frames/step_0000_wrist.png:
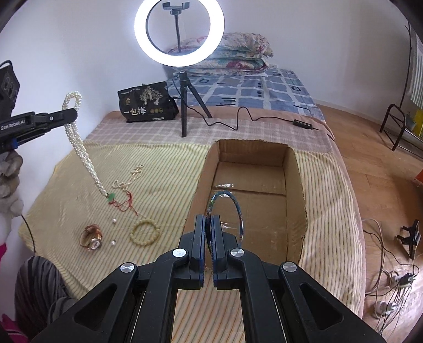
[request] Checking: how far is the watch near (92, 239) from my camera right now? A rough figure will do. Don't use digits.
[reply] Two hundred fifty-three millimetres
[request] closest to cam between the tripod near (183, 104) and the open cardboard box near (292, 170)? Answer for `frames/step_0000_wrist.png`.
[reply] The open cardboard box
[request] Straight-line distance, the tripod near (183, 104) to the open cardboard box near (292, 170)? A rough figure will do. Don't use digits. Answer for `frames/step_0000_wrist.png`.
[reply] Three hundred fifty-six millimetres
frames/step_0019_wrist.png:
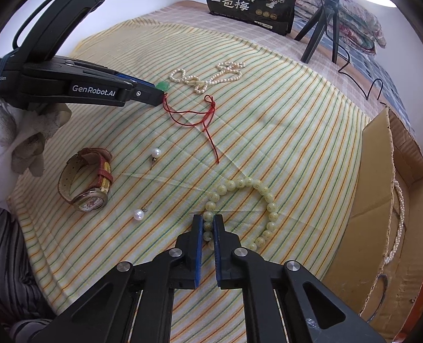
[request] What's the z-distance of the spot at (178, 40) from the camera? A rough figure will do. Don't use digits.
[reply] Two hundred twenty-four millimetres
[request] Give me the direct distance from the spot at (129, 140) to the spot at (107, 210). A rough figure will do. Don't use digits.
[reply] Sixty-eight millimetres
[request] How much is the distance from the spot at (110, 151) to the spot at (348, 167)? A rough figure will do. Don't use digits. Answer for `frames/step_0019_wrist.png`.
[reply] Two hundred forty-nine millimetres
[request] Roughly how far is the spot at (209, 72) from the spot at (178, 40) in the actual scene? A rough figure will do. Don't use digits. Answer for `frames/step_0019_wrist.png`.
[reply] One hundred twenty-two millimetres
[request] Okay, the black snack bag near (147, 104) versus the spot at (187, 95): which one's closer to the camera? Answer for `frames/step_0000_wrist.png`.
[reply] The black snack bag near (147, 104)
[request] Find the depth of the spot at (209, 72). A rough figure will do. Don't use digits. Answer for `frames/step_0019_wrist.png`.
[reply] One hundred eighty-seven millimetres
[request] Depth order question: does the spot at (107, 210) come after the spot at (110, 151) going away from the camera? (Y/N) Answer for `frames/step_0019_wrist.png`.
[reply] N
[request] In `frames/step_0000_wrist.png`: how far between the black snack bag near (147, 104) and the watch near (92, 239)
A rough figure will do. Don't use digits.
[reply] Four hundred ninety-four millimetres
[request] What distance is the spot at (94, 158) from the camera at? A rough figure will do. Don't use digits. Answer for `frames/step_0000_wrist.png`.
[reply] Four hundred sixty-eight millimetres
